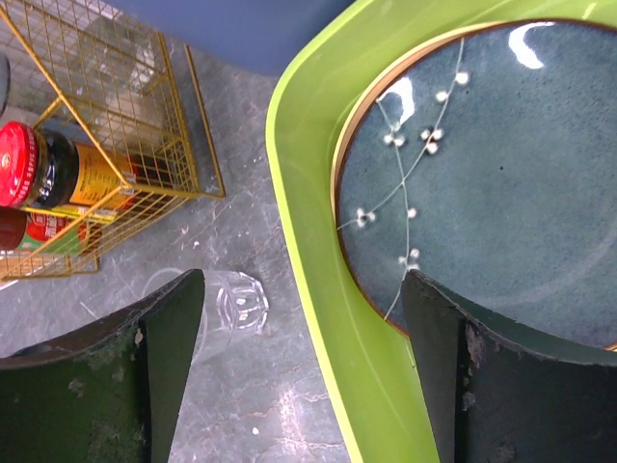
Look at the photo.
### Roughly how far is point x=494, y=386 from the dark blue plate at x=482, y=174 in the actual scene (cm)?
20.0 cm

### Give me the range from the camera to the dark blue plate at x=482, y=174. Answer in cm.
24.8 cm

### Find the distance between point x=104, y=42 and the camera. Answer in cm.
34.8 cm

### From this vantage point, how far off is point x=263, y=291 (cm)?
36.9 cm

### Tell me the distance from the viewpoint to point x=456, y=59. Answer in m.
0.254 m

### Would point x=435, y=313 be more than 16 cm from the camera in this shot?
no

